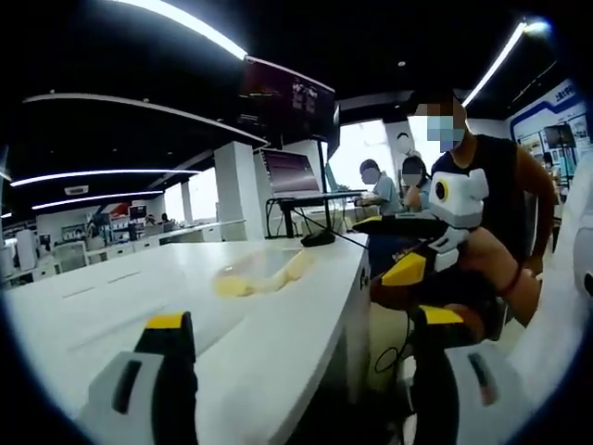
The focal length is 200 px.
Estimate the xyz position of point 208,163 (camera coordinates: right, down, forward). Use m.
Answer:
(-2.640, -1.651, 4.928)

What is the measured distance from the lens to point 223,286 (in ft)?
0.930

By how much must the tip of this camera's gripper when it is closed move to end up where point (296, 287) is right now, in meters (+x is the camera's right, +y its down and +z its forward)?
(-0.004, 0.046, 0.150)

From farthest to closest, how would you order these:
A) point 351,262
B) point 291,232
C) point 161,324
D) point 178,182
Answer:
point 178,182 → point 291,232 → point 351,262 → point 161,324

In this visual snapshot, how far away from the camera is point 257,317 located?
20.1cm

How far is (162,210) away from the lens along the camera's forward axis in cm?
503.7

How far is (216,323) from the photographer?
0.622 feet

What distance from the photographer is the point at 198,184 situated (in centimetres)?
507.6

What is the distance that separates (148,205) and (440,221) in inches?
274.46

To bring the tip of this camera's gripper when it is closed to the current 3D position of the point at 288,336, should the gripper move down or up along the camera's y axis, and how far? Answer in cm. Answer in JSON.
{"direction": "down", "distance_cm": 5.6}

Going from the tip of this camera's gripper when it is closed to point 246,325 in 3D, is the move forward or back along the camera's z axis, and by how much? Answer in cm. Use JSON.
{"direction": "forward", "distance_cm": 6.0}

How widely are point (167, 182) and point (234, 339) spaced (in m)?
6.543

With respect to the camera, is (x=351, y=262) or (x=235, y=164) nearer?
(x=351, y=262)

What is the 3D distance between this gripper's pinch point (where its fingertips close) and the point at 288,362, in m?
0.060

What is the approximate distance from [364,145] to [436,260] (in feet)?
15.444

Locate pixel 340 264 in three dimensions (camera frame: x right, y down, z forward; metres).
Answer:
(0.072, 0.078, 0.349)

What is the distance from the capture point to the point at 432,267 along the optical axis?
170mm

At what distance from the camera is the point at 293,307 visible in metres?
0.218

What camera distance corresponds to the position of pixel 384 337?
0.922 metres

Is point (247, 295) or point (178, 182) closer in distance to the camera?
point (247, 295)

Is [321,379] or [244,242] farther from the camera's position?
[244,242]

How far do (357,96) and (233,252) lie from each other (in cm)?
389.0

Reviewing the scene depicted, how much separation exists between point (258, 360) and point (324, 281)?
17.3 centimetres

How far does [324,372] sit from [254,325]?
0.092 m

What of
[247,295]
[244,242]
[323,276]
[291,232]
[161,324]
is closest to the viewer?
[161,324]

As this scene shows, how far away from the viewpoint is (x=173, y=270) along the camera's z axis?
1.426 feet

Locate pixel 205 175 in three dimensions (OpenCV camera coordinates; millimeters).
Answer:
(-2746, -1323, 5018)
